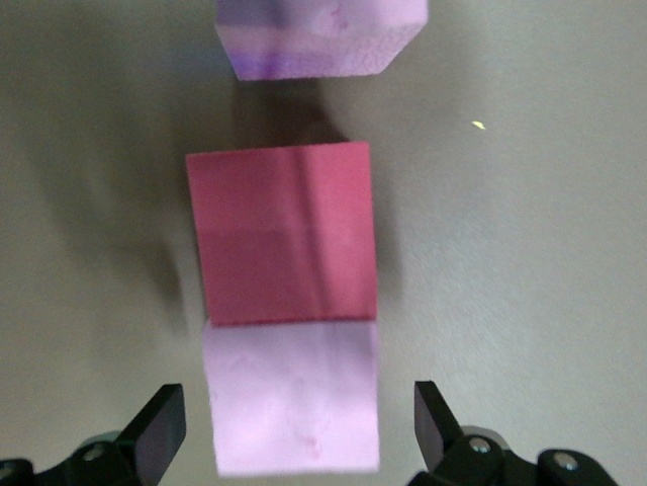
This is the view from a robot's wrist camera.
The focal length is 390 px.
**For this image, determine the depth of the spot at pixel (x=550, y=275).**
about 18.8 cm

**Give the depth of the spot at pixel (x=209, y=333) relative to the camera.**
about 13.3 cm

**Tell me how far it is between the red cube located at (x=281, y=232) and the spot at pixel (x=43, y=90).**
about 14.4 cm

**What's the depth to the red cube located at (x=281, y=232)?**
about 12.9 cm

**What's the distance to the spot at pixel (x=43, y=90) from the camera position?**
about 18.0 cm

**Give me the range from the camera to the spot at pixel (x=325, y=432).**
about 13.8 cm

**How far would I have to move to get from the spot at pixel (x=243, y=167) to the spot at pixel (x=227, y=33) in a straight line?**
about 4.1 cm

**What's the camera depth reading for the spot at pixel (x=243, y=167)?**
about 12.6 cm

